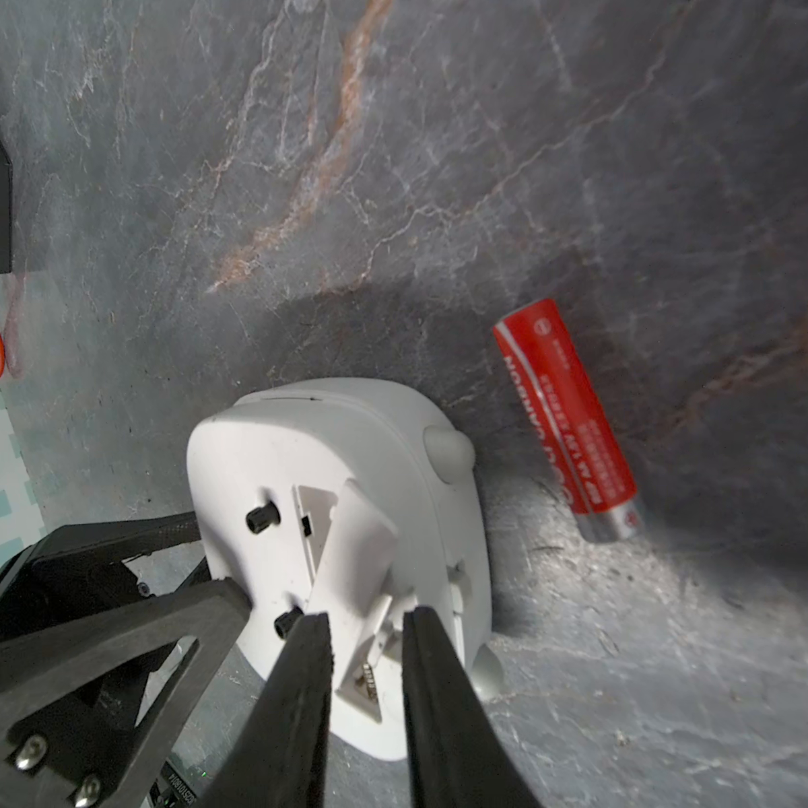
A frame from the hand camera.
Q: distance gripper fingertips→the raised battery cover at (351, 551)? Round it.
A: 2 centimeters
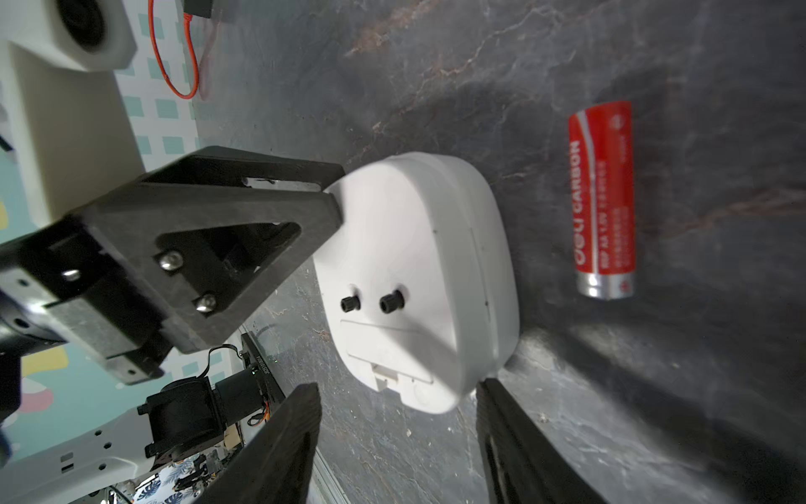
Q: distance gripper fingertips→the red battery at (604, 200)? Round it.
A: 8 centimeters
